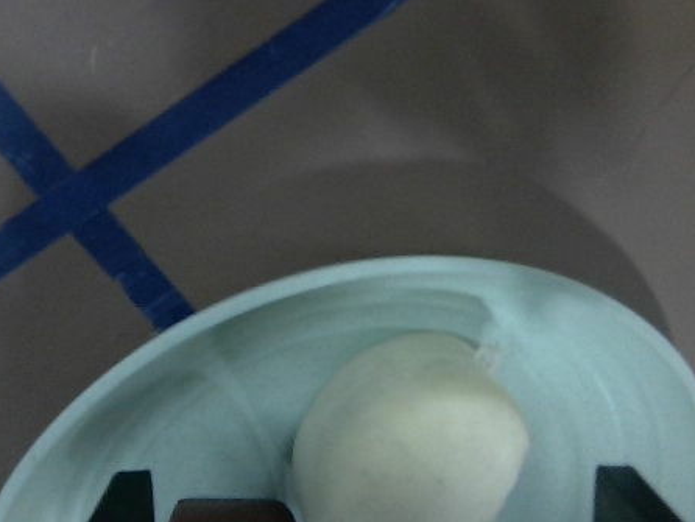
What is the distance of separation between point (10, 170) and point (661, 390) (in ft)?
0.542

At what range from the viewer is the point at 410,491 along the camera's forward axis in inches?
6.25

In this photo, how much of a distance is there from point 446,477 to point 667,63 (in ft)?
0.362

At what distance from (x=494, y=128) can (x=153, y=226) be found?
8.2 centimetres

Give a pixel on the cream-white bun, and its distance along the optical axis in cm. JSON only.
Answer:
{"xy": [410, 451], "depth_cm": 15.7}

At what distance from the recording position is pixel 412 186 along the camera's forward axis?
0.171m

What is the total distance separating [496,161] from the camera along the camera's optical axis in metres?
0.174

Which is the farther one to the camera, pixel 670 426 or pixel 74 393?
pixel 670 426

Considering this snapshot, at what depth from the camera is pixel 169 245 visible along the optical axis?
163mm

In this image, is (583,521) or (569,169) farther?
(583,521)

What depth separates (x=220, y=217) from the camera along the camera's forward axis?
0.535 ft

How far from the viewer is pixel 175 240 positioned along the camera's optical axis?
0.163m

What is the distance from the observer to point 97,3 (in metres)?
0.138

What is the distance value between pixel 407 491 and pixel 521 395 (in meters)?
0.057

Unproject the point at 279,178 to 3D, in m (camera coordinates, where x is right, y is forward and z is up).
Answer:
(-0.015, 0.162, 0.019)

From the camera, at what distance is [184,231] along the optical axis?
0.162 meters

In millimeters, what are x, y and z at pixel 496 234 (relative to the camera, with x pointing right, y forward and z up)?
(37, 183, 7)

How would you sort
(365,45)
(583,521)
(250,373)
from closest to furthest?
(365,45)
(250,373)
(583,521)
